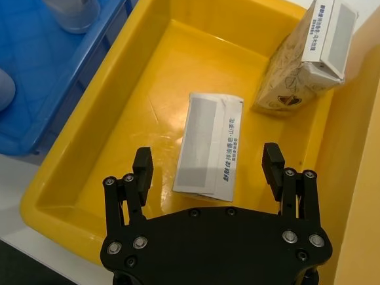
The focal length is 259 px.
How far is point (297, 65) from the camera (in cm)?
17.9
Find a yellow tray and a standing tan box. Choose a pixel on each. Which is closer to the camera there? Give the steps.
Yellow tray: at (99, 135), depth ≈ 21.7 cm
Standing tan box: at (289, 75), depth ≈ 19.1 cm
Depths: 19.1 < 21.7
Answer: standing tan box
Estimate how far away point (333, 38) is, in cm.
17.4
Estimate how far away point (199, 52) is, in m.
0.28
